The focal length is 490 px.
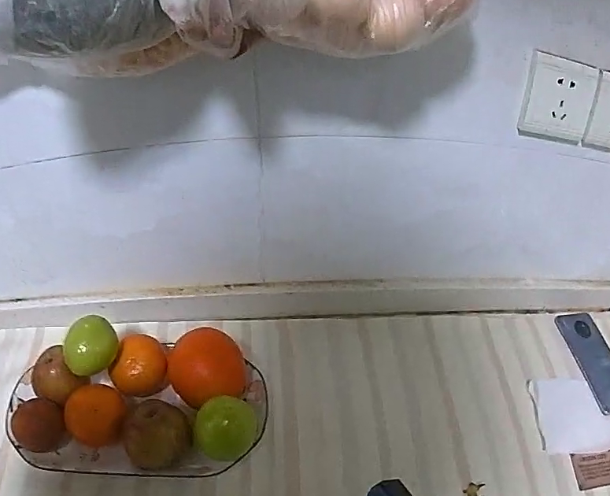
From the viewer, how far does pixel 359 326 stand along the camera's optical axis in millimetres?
583

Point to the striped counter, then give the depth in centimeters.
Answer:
[375, 410], 49.5 centimeters

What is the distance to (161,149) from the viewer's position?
437mm

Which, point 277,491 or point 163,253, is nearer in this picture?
point 277,491

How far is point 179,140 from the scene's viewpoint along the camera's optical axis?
43.4 cm

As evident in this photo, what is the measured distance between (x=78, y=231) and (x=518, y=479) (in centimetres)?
54.0

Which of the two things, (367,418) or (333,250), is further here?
(333,250)

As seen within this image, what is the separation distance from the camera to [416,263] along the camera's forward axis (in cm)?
57.3

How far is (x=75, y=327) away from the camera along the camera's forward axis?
427mm

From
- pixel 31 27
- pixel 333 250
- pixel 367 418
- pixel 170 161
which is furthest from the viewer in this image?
pixel 333 250

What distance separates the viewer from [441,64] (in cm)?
41.5

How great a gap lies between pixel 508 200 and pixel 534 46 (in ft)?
0.601

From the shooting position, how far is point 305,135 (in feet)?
1.475

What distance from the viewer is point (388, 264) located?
0.570 meters

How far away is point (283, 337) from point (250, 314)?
0.049 m

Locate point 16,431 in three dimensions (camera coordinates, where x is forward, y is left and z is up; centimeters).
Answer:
(38.2, 27.4, -17.2)

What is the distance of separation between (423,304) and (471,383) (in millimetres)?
117

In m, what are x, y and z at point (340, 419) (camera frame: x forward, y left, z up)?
(0.483, -0.041, -0.173)
